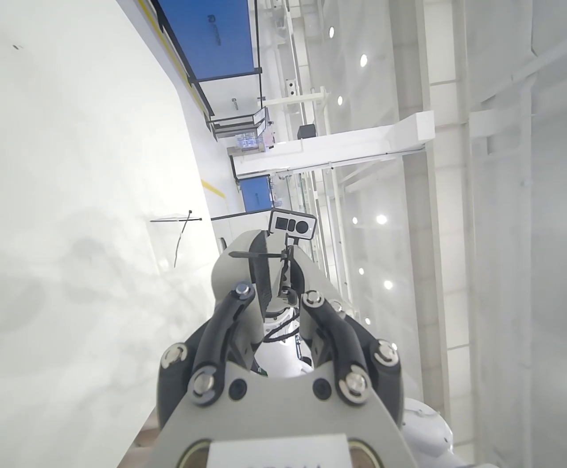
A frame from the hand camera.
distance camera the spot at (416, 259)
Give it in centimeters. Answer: ~291.7 centimeters.
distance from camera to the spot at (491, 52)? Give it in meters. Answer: ~1.898 meters.
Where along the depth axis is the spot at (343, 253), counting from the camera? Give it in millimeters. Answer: ~4410 millimeters.
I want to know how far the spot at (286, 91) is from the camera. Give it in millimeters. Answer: ~3671 millimeters.
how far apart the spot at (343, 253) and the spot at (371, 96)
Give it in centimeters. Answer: ~277.4 centimeters.
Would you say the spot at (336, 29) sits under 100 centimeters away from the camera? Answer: No.
